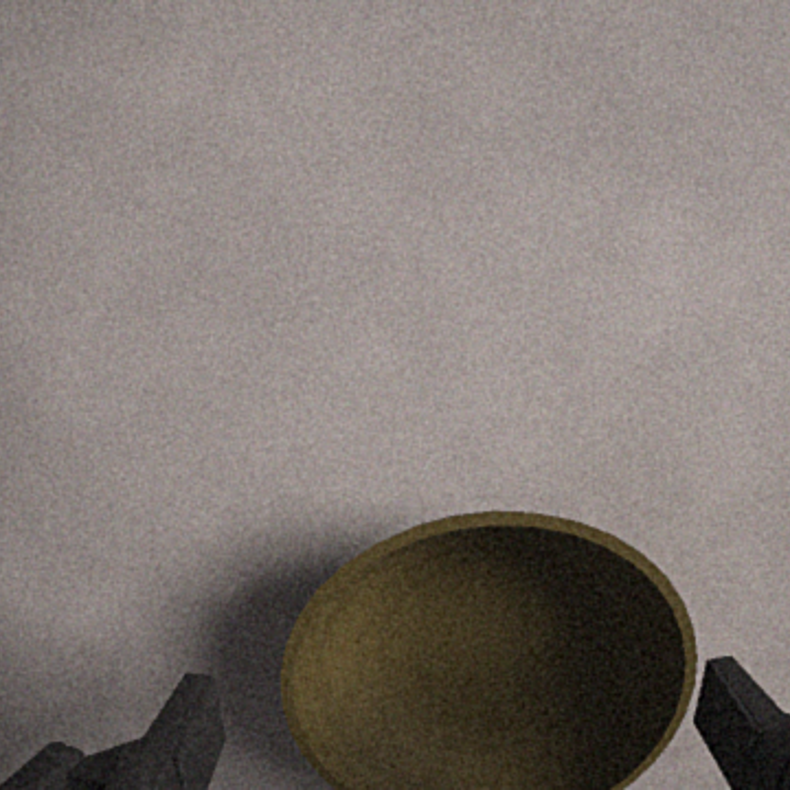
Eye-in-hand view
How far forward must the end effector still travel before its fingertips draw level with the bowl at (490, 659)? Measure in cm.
3.4 centimetres
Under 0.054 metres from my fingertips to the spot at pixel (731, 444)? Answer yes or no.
no
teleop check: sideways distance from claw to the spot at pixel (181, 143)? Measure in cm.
left 6.5 centimetres
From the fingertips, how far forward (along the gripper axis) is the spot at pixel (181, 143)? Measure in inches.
1.5 inches
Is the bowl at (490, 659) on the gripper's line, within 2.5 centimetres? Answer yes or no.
yes
